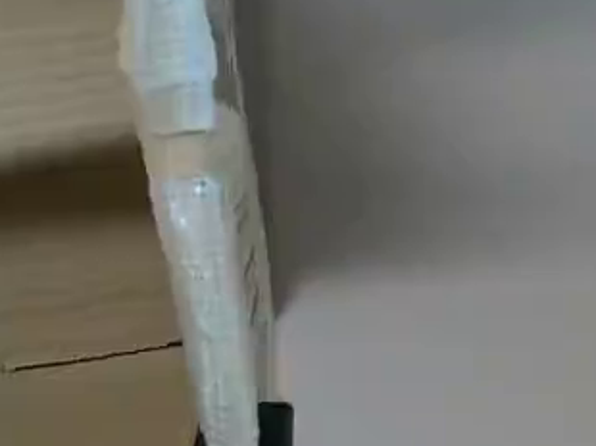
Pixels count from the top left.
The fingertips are 17 centimeters off the tabletop.
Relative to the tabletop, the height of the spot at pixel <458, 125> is 0 centimeters.
